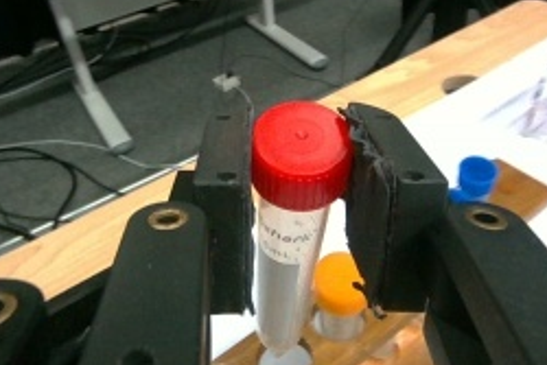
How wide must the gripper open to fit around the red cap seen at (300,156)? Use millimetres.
17 mm
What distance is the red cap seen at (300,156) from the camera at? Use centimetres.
8.1 cm
